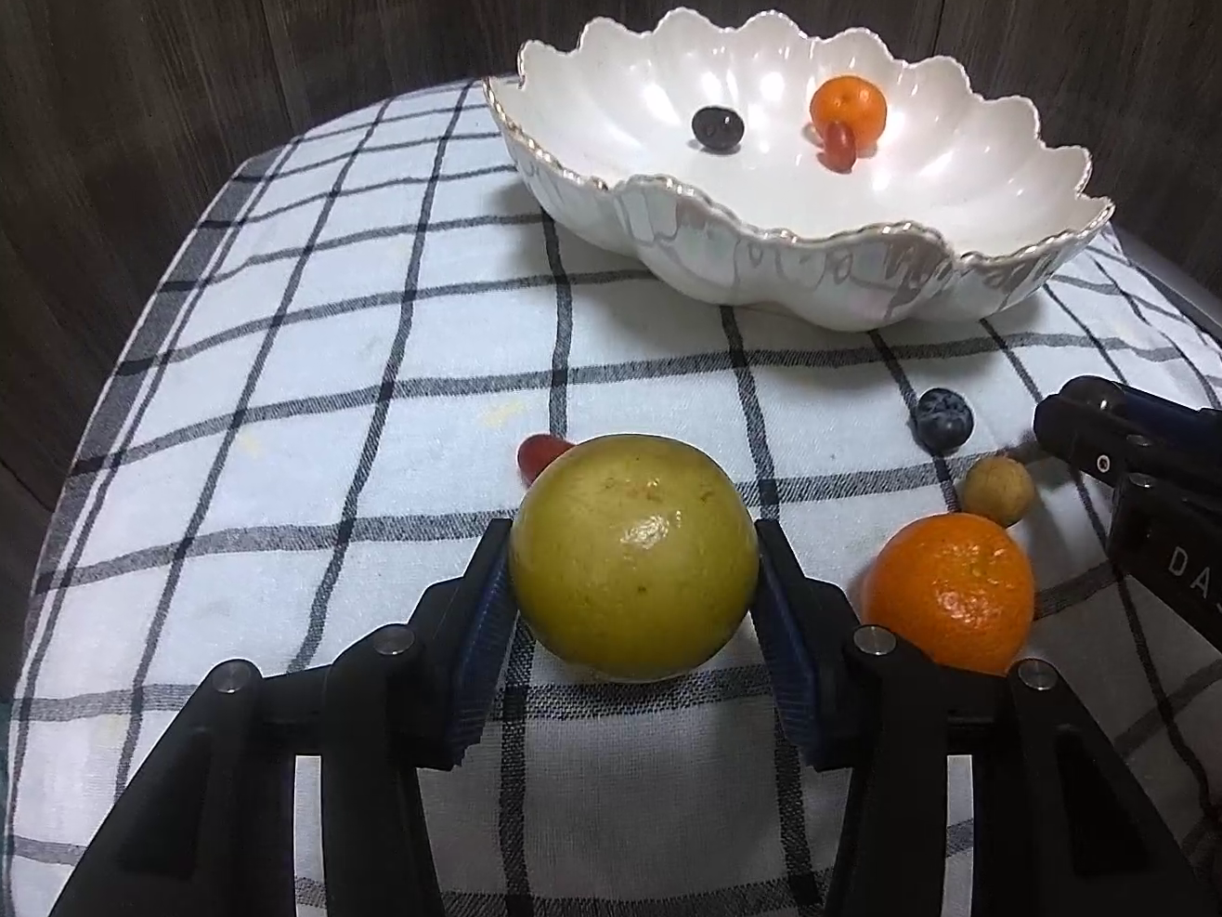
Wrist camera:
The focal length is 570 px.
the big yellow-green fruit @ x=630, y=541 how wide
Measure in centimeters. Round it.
Roughly 4 cm.
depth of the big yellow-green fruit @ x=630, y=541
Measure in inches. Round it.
Roughly 3 in.
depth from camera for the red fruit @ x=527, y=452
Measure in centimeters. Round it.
Roughly 16 cm.
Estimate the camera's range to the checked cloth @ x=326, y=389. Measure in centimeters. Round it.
Roughly 18 cm.
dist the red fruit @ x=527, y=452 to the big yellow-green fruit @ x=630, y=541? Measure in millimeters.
Roughly 76 mm.
